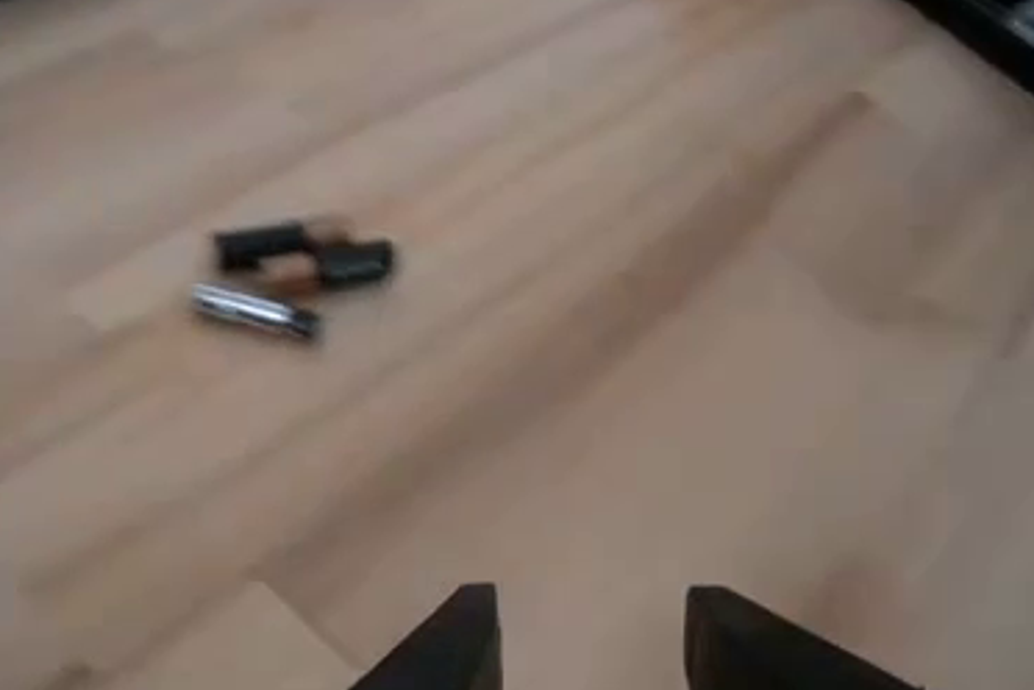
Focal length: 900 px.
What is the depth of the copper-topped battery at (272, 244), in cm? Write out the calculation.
Physical size ≈ 4.8 cm
Edges: (216, 254), (348, 232)
Apparent size = √((348 − 216)² + (254 − 232)²) = 134 px
Distance = focal length × physical size ÷ apparent size = 900 × 4.8 ÷ 134 = 32.2 cm
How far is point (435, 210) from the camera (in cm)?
35.8
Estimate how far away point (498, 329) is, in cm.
33.7
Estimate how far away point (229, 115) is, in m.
0.354
